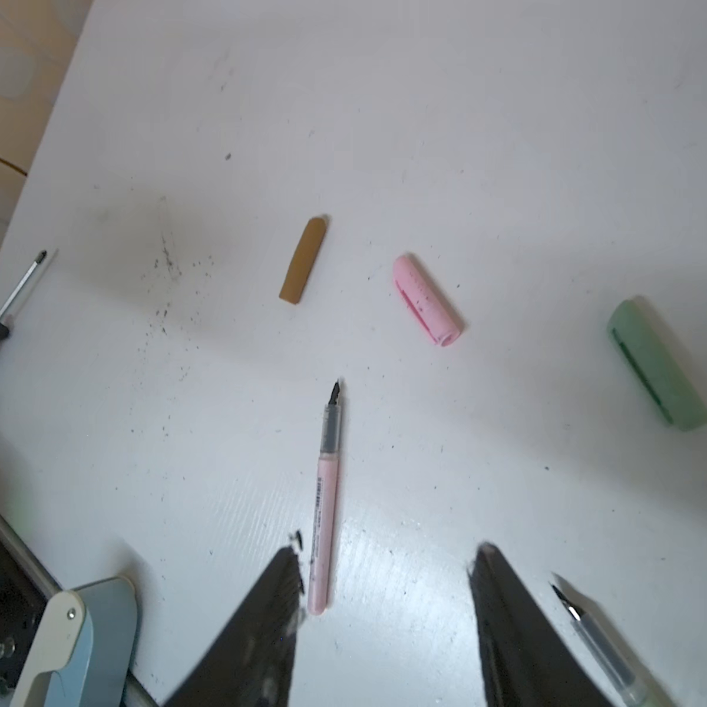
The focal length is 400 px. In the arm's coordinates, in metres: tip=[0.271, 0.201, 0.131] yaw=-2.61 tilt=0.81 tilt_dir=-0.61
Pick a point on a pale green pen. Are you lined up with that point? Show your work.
Pale green pen: at (625, 679)
Spot straight below the gripper: (477, 506)
Offset right in the image ≈ 0.057 m
Offset up in the image ≈ -0.060 m
Image right, in the arm's axes = (cos(yaw), sin(yaw)) = (cos(-2.61), sin(-2.61)) = (-0.862, -0.507)
Image up, in the arm's axes = (-sin(yaw), cos(yaw)) = (0.507, -0.862)
Move = offset right · image right + offset up · image up = 0.057 · (-0.862, -0.507) + (-0.060) · (0.507, -0.862) = (-0.080, 0.023) m
New position = tip + move = (0.271, 0.201) + (-0.080, 0.023) = (0.191, 0.224) m
Distance to move = √((-0.080)² + 0.023²) = 0.083 m
Lined up (within 0.02 m)? 0.083 ≥ 0.02, so no
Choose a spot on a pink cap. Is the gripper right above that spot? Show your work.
Pink cap: at (440, 325)
Spot straight below the gripper: (477, 506)
Offset right in the image ≈ -0.012 m
Offset up in the image ≈ 0.090 m
Image right, in the arm's axes = (cos(yaw), sin(yaw)) = (cos(-2.61), sin(-2.61)) = (-0.862, -0.507)
Image up, in the arm's axes = (-sin(yaw), cos(yaw)) = (0.507, -0.862)
Move = offset right · image right + offset up · image up = -0.012 · (-0.862, -0.507) + 0.090 · (0.507, -0.862) = (0.056, -0.071) m
New position = tip + move = (0.271, 0.201) + (0.056, -0.071) = (0.327, 0.130) m
Distance to move = √(0.056² + (-0.071)²) = 0.090 m
Lined up (within 0.02 m)? 0.090 ≥ 0.02, so no
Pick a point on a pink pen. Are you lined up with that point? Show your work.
Pink pen: at (330, 435)
Spot straight below the gripper: (477, 506)
Offset right in the image ≈ -0.085 m
Offset up in the image ≈ 0.035 m
Image right, in the arm's axes = (cos(yaw), sin(yaw)) = (cos(-2.61), sin(-2.61)) = (-0.862, -0.507)
Image up, in the arm's axes = (-sin(yaw), cos(yaw)) = (0.507, -0.862)
Move = offset right · image right + offset up · image up = -0.085 · (-0.862, -0.507) + 0.035 · (0.507, -0.862) = (0.091, 0.013) m
New position = tip + move = (0.271, 0.201) + (0.091, 0.013) = (0.362, 0.214) m
Distance to move = √(0.091² + 0.013²) = 0.092 m
Lined up (within 0.02 m)? 0.092 ≥ 0.02, so no
